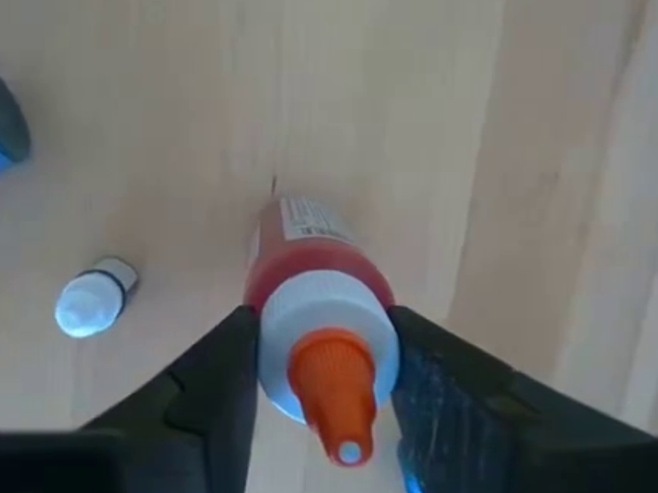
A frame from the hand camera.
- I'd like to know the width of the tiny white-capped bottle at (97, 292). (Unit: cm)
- 1.7 centimeters.
